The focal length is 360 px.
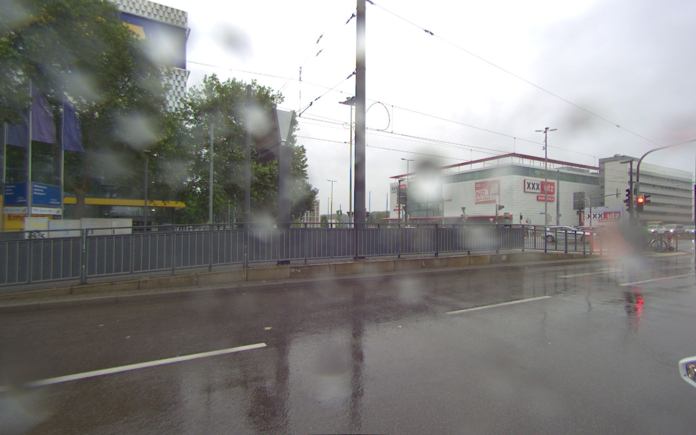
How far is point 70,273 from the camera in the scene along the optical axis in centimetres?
620

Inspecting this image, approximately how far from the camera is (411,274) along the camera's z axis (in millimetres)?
9402

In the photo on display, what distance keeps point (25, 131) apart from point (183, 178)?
12.0 meters

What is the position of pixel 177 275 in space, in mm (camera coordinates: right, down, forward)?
(-3373, 1032, 6962)

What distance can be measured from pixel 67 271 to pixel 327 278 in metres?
4.86

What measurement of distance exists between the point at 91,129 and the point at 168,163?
27.3 ft

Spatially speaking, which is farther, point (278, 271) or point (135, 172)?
point (135, 172)

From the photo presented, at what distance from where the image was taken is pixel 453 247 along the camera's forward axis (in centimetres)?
1127

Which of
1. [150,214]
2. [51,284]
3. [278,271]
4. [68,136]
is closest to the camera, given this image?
[51,284]

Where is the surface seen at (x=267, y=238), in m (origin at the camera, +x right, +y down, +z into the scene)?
(-1.87, 0.40, 8.05)

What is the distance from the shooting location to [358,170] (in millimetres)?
9788

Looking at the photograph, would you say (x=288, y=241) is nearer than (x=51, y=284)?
No

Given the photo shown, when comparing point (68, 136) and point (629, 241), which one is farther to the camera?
point (68, 136)

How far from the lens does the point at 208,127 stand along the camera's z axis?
746cm

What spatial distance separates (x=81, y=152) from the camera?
3411cm

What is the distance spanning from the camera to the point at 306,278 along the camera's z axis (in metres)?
7.95

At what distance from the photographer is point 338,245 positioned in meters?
9.07

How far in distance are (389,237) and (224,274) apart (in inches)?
176

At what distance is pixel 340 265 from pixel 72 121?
2999 cm

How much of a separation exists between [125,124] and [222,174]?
30.8ft

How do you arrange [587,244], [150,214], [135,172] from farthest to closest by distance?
[150,214]
[135,172]
[587,244]

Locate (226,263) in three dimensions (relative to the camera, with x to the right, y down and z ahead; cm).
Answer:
(-276, 93, 791)

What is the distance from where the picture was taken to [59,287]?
6.04 metres
